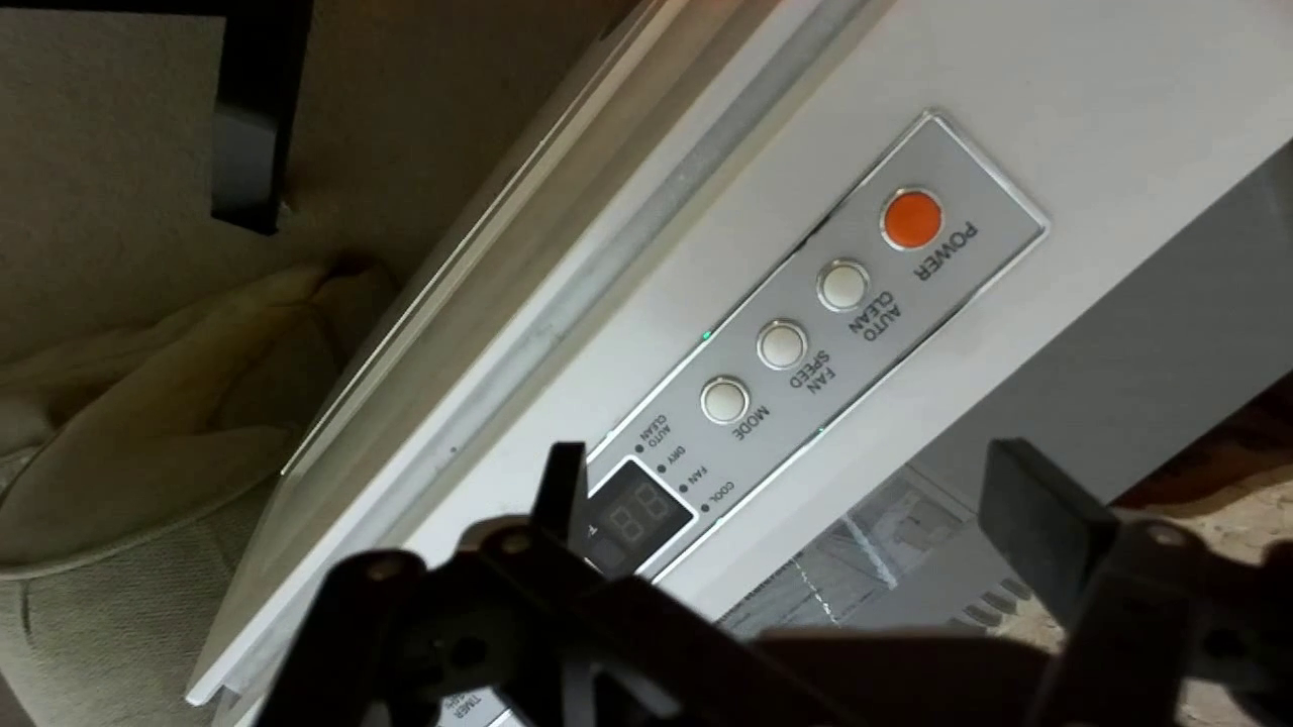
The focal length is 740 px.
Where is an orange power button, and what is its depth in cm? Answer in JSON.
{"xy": [912, 219], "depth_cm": 21.0}
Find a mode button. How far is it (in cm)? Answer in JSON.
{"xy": [726, 400], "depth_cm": 23.5}
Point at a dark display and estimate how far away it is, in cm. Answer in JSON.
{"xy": [631, 515], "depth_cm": 25.3}
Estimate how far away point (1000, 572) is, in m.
0.29
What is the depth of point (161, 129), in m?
1.01
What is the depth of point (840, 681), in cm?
8.8
